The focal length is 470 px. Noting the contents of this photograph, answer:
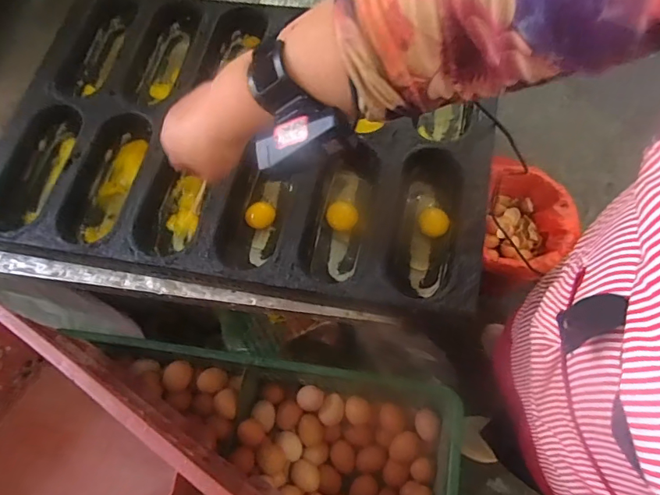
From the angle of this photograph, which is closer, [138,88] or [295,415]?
[138,88]

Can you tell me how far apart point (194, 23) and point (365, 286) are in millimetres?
482

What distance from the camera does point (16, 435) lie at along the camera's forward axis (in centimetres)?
66.3

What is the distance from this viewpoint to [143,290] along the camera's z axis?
56.0 centimetres

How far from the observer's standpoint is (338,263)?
0.538 meters

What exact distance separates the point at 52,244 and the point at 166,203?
0.130 meters

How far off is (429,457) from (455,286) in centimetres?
40.0

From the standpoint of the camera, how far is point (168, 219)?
0.585 m

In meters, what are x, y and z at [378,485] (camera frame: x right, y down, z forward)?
(0.081, 0.390, 0.743)

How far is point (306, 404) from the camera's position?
734 mm

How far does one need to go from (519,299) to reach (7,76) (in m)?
1.177

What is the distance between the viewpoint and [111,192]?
60.6cm

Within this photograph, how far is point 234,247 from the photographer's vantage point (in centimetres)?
55.9

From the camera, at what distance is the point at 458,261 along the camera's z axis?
481 millimetres

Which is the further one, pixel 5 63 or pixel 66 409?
pixel 5 63

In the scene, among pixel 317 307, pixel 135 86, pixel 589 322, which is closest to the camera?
pixel 589 322

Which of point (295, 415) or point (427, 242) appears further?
point (295, 415)

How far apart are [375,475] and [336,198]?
47.9 cm

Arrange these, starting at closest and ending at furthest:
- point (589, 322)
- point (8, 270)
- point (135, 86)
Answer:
point (589, 322)
point (8, 270)
point (135, 86)

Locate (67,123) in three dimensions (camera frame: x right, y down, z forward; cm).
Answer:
(-35.3, -16.5, 66.2)

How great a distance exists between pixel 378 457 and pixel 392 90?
624 millimetres

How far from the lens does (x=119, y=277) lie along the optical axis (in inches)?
22.43

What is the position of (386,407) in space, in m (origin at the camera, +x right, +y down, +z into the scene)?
(0.095, 0.266, 0.758)
